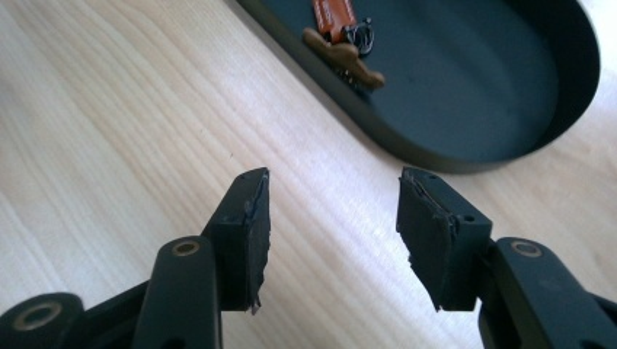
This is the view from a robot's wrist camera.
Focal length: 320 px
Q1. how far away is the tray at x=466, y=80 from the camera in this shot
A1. Looks like 0.21 m.

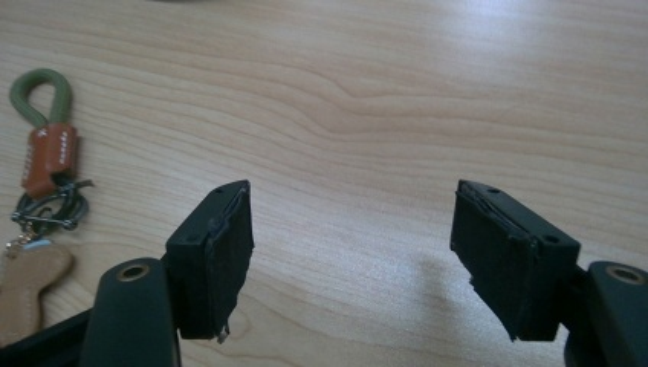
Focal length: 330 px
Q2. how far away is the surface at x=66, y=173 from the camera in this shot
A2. Looks like 0.16 m.

